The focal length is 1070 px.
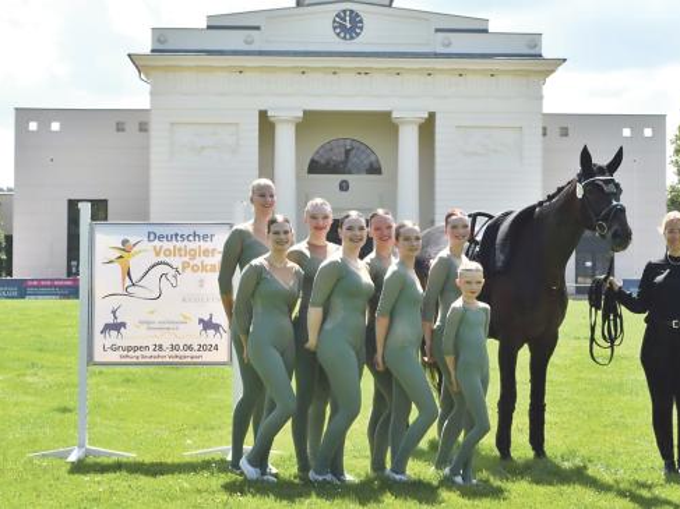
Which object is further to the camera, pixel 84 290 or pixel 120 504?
pixel 84 290

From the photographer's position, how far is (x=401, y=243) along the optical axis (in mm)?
8222

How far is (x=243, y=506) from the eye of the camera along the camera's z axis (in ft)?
25.1

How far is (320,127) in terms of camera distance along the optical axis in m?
55.8

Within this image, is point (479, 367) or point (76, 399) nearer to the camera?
point (479, 367)

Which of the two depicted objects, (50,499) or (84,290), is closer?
(50,499)

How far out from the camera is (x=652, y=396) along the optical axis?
9.06m

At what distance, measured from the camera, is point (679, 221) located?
8809 mm

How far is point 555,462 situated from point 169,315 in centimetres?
388

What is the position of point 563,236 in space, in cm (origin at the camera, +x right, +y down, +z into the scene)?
(194, -16, 928)

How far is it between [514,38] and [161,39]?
17669 millimetres

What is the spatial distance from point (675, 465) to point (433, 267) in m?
2.79

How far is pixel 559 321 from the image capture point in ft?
31.3

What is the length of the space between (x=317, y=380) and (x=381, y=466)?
0.92 metres

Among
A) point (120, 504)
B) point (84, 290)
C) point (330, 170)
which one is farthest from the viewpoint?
point (330, 170)

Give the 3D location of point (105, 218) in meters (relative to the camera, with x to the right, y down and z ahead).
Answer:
(-13.05, -2.02, 60.38)

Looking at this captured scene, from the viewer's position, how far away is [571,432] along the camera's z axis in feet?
38.0

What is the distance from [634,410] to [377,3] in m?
48.5

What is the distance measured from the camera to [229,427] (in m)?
12.2

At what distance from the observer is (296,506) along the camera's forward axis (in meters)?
7.57

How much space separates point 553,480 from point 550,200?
2.49 m

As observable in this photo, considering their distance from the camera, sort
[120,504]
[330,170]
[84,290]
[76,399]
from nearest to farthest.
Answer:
[120,504] → [84,290] → [76,399] → [330,170]

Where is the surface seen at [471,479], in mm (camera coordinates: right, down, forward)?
(1035, 1774, 8442)
